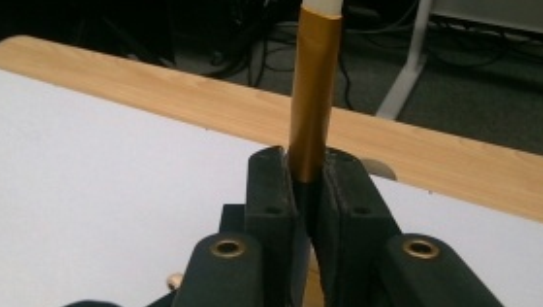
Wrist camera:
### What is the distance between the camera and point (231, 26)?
169.5 centimetres

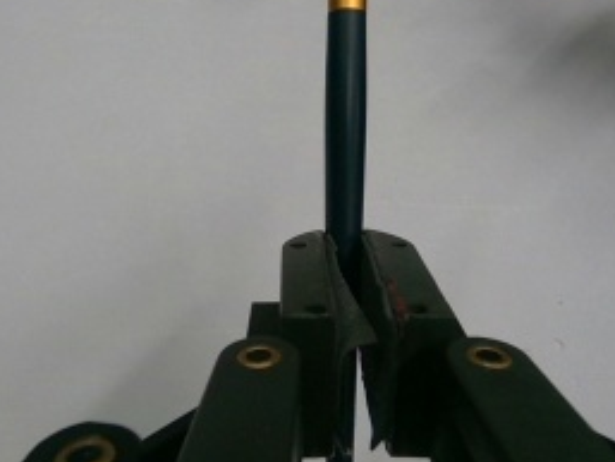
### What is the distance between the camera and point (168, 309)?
17.9 centimetres

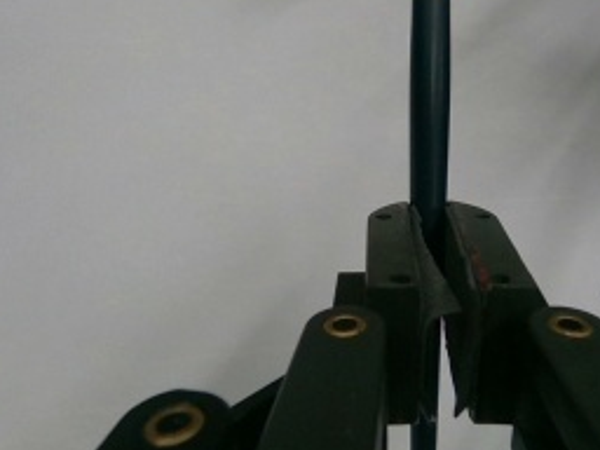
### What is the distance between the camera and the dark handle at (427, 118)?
9.2 centimetres

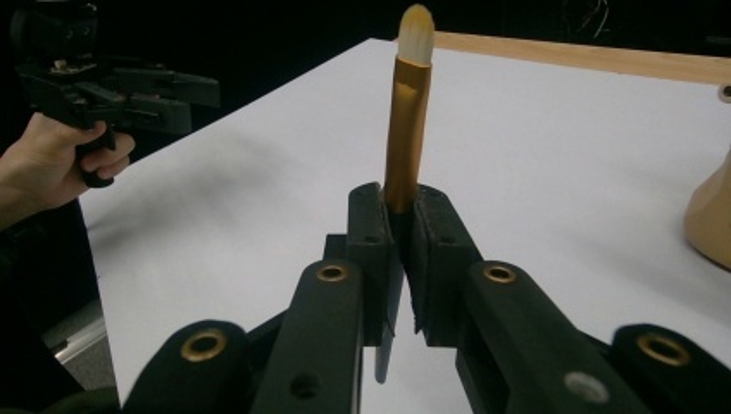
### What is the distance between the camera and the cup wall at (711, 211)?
18.7 centimetres

